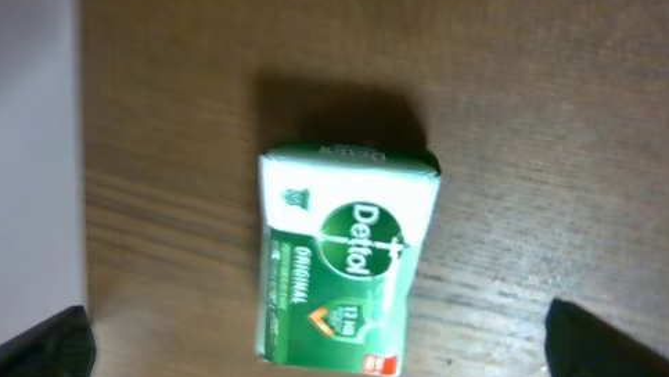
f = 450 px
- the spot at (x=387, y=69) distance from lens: 15 centimetres
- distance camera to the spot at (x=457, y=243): 18 centimetres
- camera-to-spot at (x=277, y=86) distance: 16 centimetres
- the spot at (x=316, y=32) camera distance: 15 centimetres
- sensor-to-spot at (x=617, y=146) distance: 15 centimetres
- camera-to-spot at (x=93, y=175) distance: 18 centimetres
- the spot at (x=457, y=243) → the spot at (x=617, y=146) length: 6 centimetres
